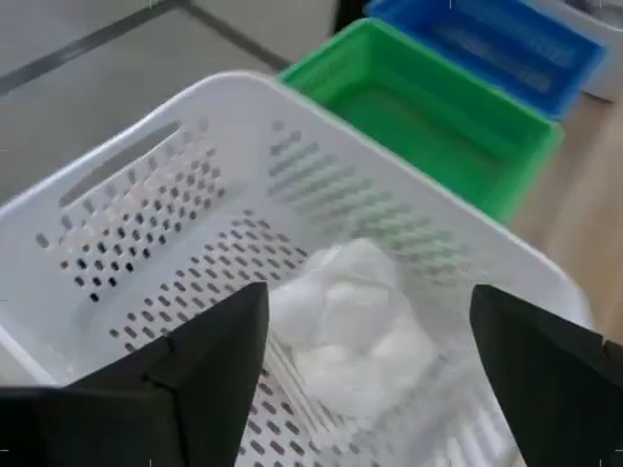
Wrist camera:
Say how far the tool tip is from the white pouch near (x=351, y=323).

Around 6.2 centimeters, I'd say.

